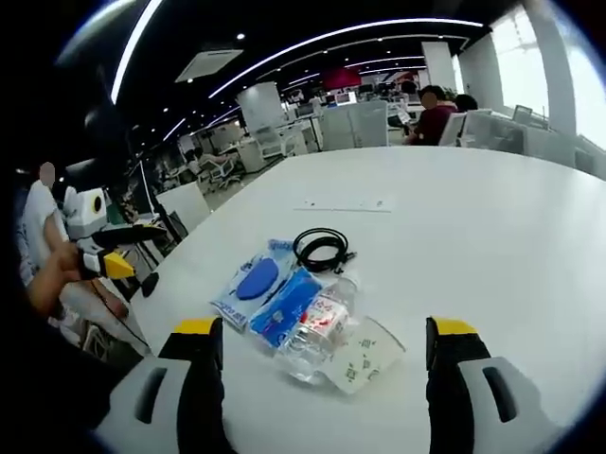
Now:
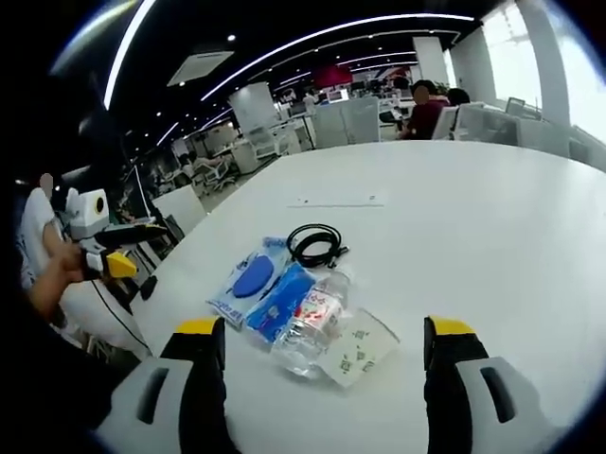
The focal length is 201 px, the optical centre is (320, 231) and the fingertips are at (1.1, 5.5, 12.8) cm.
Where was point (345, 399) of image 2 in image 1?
[348, 405]
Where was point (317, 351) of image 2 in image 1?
[322, 358]
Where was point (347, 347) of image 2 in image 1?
[352, 355]
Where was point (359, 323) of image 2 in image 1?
[365, 332]
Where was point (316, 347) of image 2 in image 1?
[321, 354]
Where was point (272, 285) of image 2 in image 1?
[277, 288]
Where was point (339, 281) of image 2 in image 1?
[346, 289]
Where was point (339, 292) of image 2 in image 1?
[345, 299]
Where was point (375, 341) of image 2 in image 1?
[381, 350]
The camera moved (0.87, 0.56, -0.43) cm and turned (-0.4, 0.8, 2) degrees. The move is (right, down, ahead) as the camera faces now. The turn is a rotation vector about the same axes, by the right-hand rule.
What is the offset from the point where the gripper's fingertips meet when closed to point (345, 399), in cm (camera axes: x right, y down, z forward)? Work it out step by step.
In image 1: (348, 405)
Lens distortion: too large to triangulate
Estimated depth ≈ 18.5 cm
Right of the camera ≈ 3.0 cm
Down from the camera ≈ 21.2 cm
From the fingertips = (right, down, depth) − fingertips = (3.0, 21.2, 18.5) − (1.1, 5.5, 12.8) = (1.9, 15.7, 5.7) cm
Between the fingers? no
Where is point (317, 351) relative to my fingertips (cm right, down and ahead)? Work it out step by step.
In image 1: (322, 358)
Lens distortion: too large to triangulate
Estimated depth ≈ 22.8 cm
Right of the camera ≈ -0.4 cm
Down from the camera ≈ 15.6 cm
From the fingertips = (right, down, depth) − fingertips = (-0.4, 15.6, 22.8) − (1.1, 5.5, 12.8) = (-1.5, 10.1, 10.0) cm
Between the fingers? no
